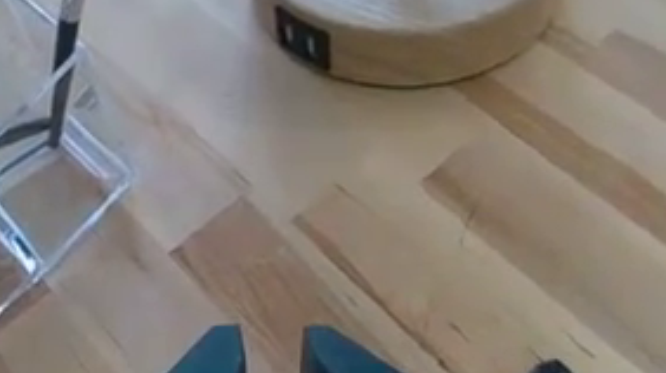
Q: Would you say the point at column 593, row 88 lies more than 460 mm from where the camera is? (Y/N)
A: N
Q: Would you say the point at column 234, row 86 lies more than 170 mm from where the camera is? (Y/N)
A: Y
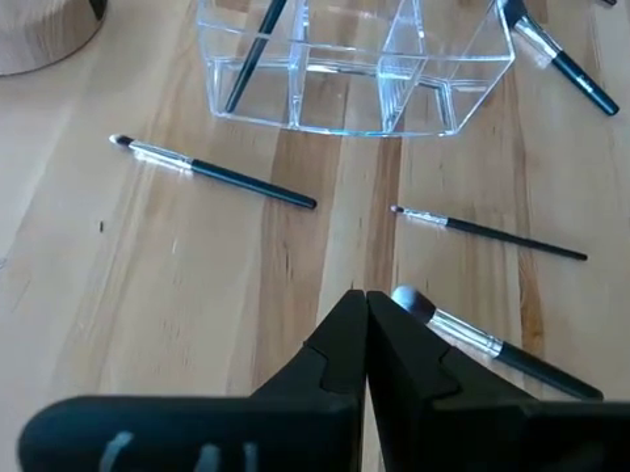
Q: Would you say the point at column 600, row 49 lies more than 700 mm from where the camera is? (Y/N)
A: N
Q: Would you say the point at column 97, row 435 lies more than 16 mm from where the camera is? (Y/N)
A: Y
